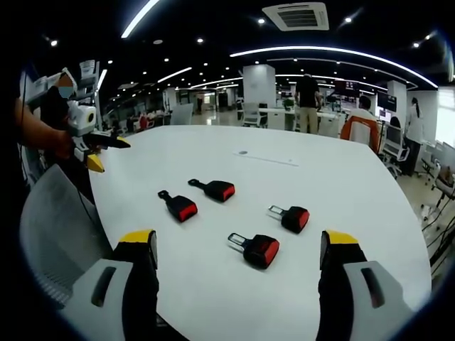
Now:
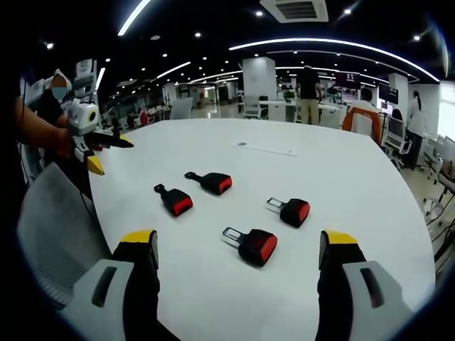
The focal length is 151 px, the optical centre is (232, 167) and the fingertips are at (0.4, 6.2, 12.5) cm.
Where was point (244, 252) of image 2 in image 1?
[249, 256]
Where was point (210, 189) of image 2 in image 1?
[213, 196]
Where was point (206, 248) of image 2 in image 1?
[212, 252]
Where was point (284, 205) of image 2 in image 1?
[284, 212]
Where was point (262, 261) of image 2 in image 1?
[266, 263]
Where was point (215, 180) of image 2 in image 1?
[219, 187]
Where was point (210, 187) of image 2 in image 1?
[214, 194]
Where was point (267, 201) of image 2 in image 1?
[269, 209]
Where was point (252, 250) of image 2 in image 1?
[256, 254]
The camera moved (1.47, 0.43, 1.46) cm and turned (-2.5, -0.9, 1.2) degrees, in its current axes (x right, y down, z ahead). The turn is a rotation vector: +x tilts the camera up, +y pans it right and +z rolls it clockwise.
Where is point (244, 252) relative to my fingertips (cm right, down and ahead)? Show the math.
Same point in image 1: (249, 256)
Lens distortion: too large to triangulate
Depth by eye ≈ 19.4 cm
Right of the camera ≈ 1.9 cm
Down from the camera ≈ 12.5 cm
Offset = (right, down, depth) - fingertips = (1.9, 12.5, 19.4) - (0.4, 6.2, 12.5) = (1.5, 6.3, 6.9) cm
Would closing now pinch that exact spot? no
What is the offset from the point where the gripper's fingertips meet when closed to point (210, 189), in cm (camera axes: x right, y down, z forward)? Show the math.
Same point in image 1: (213, 196)
Lens distortion: small
Corrected for the turn = (213, 196) rotated by (2.5, 0.9, -1.2) degrees = (216, 190)
Disparity in x = 216 - 210 = 6 px, too small to triangulate
Depth by eye ≈ 36.2 cm
Right of the camera ≈ -5.4 cm
Down from the camera ≈ 5.4 cm
Offset = (right, down, depth) - fingertips = (-5.4, 5.4, 36.2) - (0.4, 6.2, 12.5) = (-5.8, -0.8, 23.7) cm
Would closing now pinch that exact spot? no
